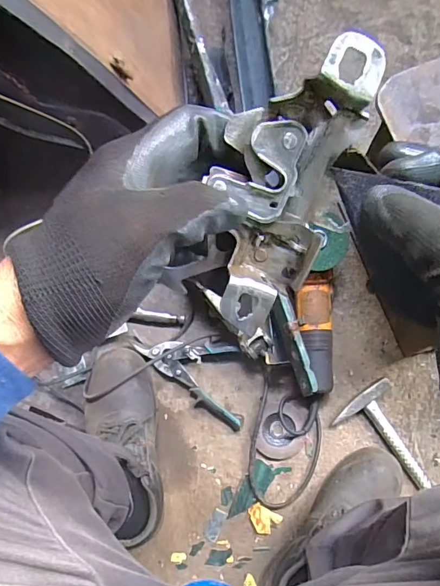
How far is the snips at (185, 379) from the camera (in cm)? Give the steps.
Opposite edges: (134, 336), (239, 429)
True span: about 24.0 cm
Apparent span = sqrt((239 - 134)^2 + (429 - 336)^2) = 140 px
Focal length: about 420 px
Distance = focal length * true span / apparent span = 420 * 24.0 / 140 = 72.0 cm
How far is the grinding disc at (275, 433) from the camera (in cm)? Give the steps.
Opposite edges: (276, 403), (276, 461)
True span: about 9.8 cm
Apparent span = 461 - 403 = 58 px
Distance = focal length * true span / apparent span = 420 * 9.8 / 58 = 71.0 cm
